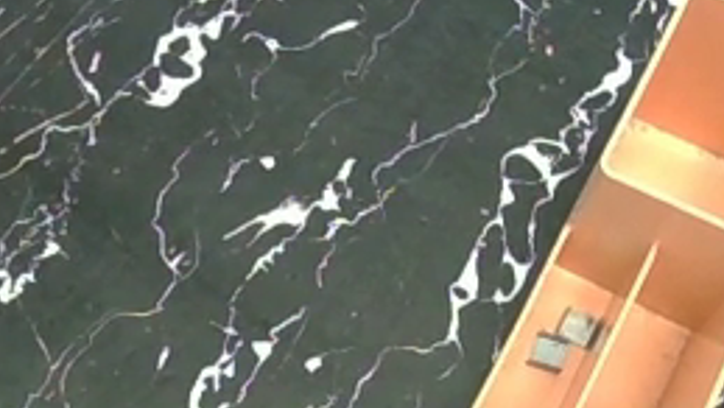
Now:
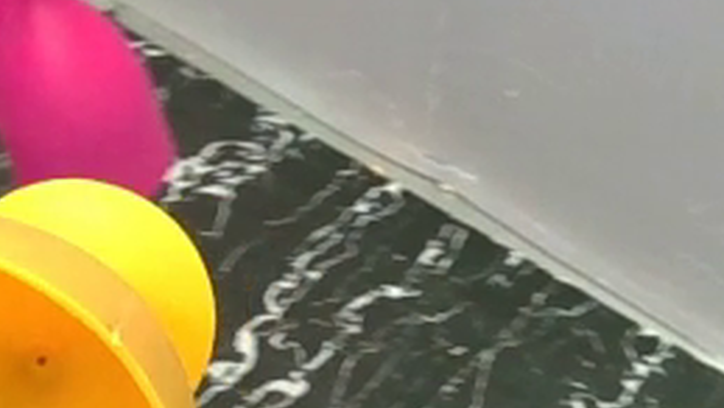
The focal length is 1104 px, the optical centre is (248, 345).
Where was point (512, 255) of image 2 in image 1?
out of view
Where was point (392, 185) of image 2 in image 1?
out of view
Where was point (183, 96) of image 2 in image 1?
out of view
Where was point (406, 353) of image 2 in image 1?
out of view
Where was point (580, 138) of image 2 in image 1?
out of view
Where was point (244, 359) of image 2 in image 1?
out of view
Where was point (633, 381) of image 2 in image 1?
out of view
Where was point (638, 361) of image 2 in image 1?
out of view
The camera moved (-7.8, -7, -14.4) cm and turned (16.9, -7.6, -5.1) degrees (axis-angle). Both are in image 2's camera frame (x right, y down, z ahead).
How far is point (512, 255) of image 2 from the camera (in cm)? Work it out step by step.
Same point in image 1: out of view, so can't triangulate
Estimated depth ≈ 74.2 cm
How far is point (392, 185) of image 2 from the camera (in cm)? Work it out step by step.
Same point in image 1: out of view, so can't triangulate
Estimated depth ≈ 79.3 cm
